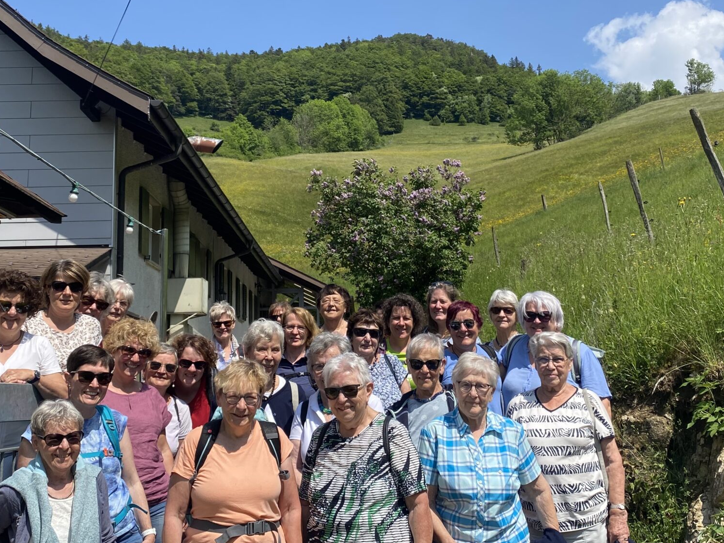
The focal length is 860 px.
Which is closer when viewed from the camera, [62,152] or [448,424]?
[448,424]

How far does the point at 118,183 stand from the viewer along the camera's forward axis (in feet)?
42.6

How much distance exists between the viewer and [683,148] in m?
38.3

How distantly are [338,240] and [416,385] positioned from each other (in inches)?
806

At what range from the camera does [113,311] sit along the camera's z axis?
5.77 meters

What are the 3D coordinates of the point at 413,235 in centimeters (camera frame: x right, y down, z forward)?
(141, -99, 2314)

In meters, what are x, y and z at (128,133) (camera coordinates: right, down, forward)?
(-3.67, -2.16, 13.43)

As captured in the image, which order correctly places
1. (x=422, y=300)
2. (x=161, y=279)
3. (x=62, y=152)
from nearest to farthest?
(x=62, y=152) → (x=161, y=279) → (x=422, y=300)

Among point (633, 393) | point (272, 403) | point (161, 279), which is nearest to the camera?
point (272, 403)

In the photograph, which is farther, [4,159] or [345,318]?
[4,159]

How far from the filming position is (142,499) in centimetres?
416

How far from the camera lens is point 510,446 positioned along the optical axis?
408 centimetres

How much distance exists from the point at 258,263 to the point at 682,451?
20052mm

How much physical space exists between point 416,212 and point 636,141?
113ft

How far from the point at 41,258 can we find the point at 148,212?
3382mm

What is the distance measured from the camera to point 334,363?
3933 millimetres

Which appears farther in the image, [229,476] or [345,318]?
[345,318]

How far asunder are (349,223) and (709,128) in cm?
2972

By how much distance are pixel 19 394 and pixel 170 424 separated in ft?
3.24

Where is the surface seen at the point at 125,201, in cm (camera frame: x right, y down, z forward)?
(-368, -110, 1339)

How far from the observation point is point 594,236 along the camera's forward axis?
1512 centimetres

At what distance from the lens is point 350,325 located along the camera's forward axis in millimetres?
5430

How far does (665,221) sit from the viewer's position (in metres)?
12.3
